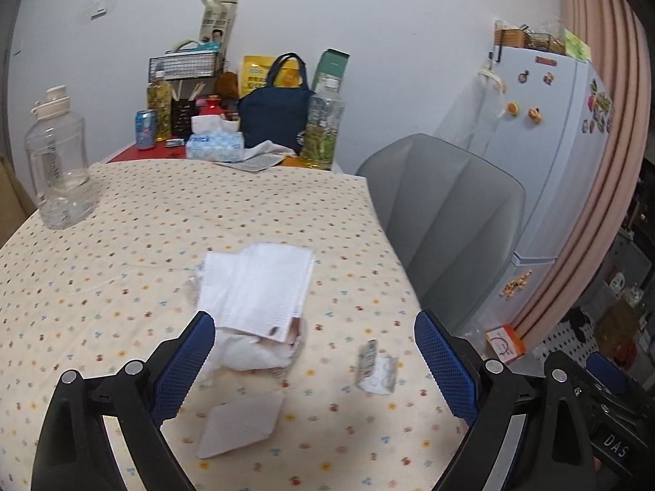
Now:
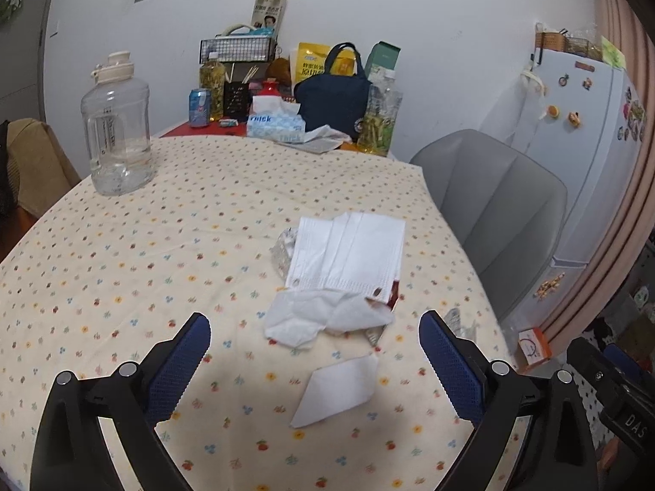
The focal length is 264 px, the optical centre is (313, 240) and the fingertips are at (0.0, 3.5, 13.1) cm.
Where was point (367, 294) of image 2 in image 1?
[262, 333]
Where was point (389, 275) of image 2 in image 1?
[288, 312]
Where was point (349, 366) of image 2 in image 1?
[248, 404]
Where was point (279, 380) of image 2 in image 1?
[187, 413]
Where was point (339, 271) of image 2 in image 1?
[238, 308]
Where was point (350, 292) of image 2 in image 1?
[247, 331]
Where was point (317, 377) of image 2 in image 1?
[215, 414]
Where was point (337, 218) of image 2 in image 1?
[244, 251]
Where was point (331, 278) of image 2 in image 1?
[231, 315]
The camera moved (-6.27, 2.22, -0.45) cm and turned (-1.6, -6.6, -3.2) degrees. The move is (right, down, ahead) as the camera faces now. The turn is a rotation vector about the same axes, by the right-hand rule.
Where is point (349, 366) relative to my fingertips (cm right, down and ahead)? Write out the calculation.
Match in image 1: (248, 404)
Lens distortion: too large to triangulate
Estimated depth ≈ 18.0 cm
Right of the camera ≈ 2.7 cm
Down from the camera ≈ 9.4 cm
Offset = (right, down, depth) - fingertips = (2.7, 9.4, 18.0) - (0.0, 3.5, 13.1) = (2.7, 5.9, 4.9) cm
Between the fingers? no
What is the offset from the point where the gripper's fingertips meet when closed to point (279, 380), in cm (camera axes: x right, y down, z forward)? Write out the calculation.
Match in image 1: (187, 413)
Lens distortion: too large to triangulate
Estimated depth ≈ 17.6 cm
Right of the camera ≈ -2.5 cm
Down from the camera ≈ 10.4 cm
Offset = (right, down, depth) - fingertips = (-2.5, 10.4, 17.6) - (0.0, 3.5, 13.1) = (-2.5, 6.9, 4.5) cm
Between the fingers? no
